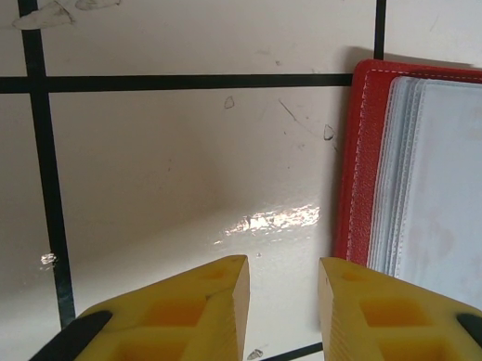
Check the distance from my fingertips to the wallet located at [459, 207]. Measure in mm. 80 millimetres
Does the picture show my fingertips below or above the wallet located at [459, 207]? below
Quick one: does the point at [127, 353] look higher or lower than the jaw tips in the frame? lower
